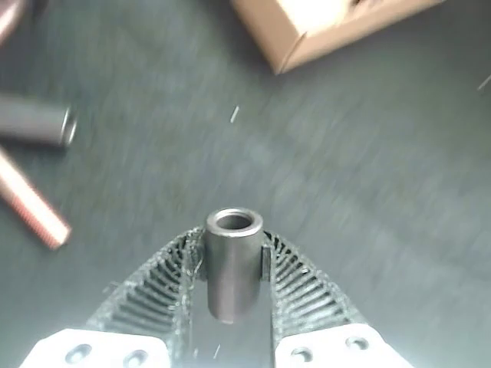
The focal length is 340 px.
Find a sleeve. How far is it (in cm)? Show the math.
Position in the image: (231, 268)
Edges: (233, 208), (233, 322)
Size in pixels = 322 - 208 = 114 px
Real size ~ 4.2 cm
Distance = focal length * real size / size in pixels = 340 * 4.2 / 114 = 12.5 cm
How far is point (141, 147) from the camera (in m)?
0.175
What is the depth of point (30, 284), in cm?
15.2
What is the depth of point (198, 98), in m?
0.187
